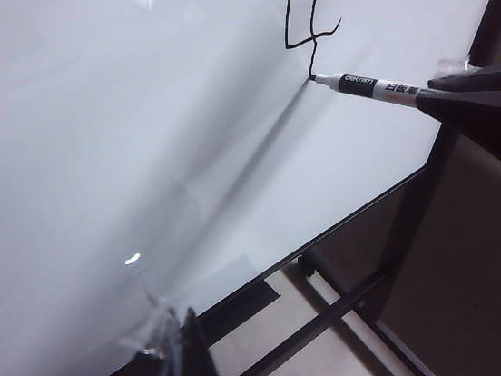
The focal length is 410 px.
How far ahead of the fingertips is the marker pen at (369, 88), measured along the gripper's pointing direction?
9.1 in.
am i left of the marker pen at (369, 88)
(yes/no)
Yes.
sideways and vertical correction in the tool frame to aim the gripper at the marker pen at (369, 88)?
Right 4.7 in; down 0.9 in.
